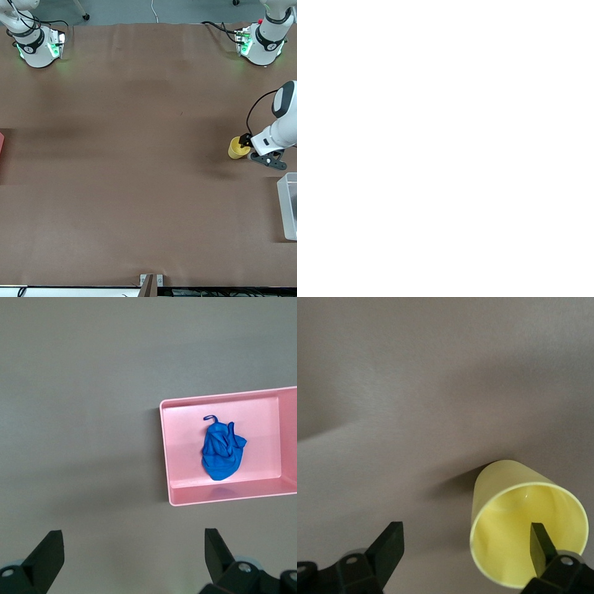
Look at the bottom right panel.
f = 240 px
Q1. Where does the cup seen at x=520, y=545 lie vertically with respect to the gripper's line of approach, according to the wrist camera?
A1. Down 0.6 inches.

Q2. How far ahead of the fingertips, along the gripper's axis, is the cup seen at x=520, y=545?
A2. Approx. 0.9 inches.

